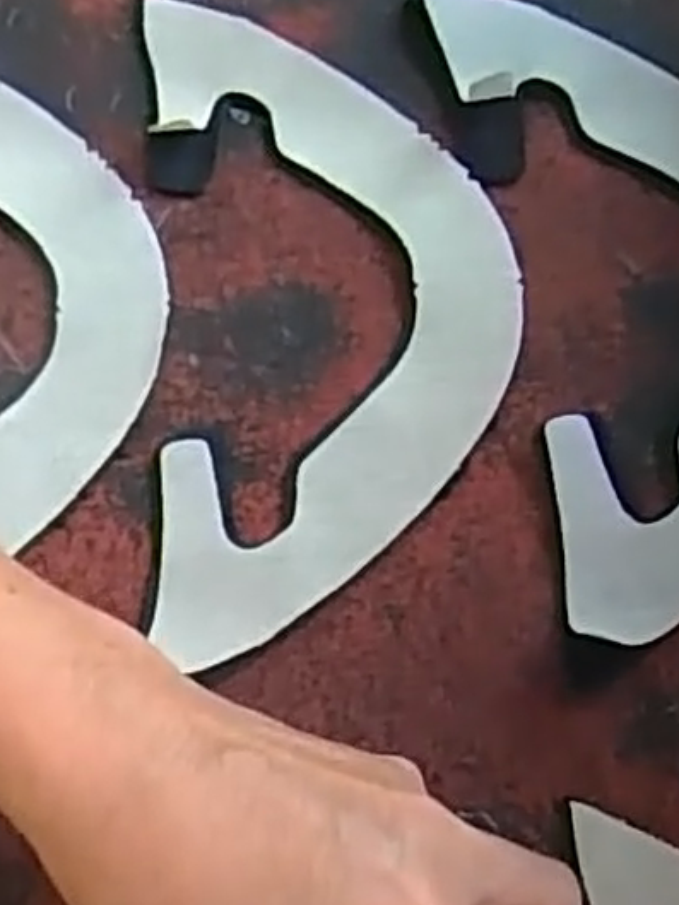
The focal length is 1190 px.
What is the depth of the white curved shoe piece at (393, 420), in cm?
38.5
